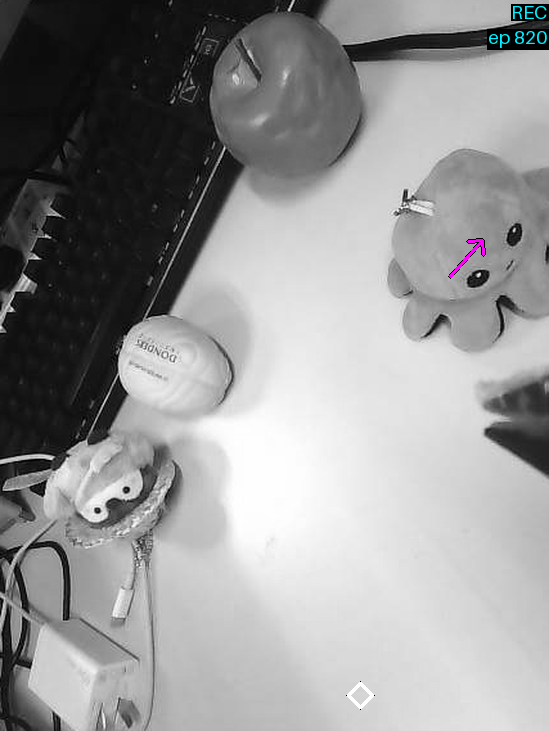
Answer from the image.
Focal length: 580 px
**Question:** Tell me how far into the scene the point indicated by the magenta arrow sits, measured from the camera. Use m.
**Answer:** Its depth is about 0.226 m.

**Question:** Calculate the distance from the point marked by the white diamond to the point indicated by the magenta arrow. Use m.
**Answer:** approx 0.210 m

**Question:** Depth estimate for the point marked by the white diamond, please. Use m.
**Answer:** It's 0.273 m away.

